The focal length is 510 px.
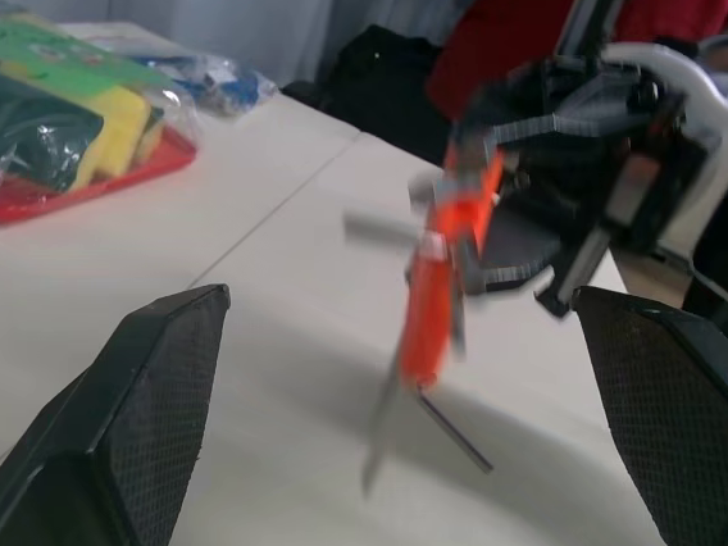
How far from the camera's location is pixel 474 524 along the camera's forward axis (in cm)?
24.9

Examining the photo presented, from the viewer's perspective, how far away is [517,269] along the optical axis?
0.137 m

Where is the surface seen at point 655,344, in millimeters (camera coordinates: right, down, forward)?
(44, 11, 77)

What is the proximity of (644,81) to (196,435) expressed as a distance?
144 millimetres

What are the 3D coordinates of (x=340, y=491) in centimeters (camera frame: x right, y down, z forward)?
(-1.1, 10.2, 23.7)

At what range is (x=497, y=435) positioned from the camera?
30.5cm

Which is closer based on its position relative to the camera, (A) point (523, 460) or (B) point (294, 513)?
(B) point (294, 513)

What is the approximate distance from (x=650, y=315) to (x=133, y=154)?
0.373 metres

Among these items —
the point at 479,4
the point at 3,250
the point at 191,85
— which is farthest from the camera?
the point at 479,4

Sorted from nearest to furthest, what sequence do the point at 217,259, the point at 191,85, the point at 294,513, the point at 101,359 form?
the point at 101,359 < the point at 294,513 < the point at 217,259 < the point at 191,85

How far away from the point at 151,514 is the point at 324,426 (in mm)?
203

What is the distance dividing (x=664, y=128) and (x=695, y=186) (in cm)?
1.8

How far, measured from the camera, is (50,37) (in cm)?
38.6

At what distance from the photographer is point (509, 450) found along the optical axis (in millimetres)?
298

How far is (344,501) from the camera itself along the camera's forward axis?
0.233 m

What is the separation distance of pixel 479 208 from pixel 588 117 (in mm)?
55

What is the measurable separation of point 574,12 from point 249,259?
0.865 ft

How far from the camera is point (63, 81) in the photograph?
331mm

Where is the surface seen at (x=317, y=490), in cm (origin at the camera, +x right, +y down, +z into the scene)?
(-2.1, 9.9, 23.3)

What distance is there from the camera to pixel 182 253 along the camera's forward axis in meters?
0.341

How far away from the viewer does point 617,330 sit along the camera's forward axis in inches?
3.50

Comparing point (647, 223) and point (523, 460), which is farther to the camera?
point (523, 460)

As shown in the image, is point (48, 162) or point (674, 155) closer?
point (674, 155)
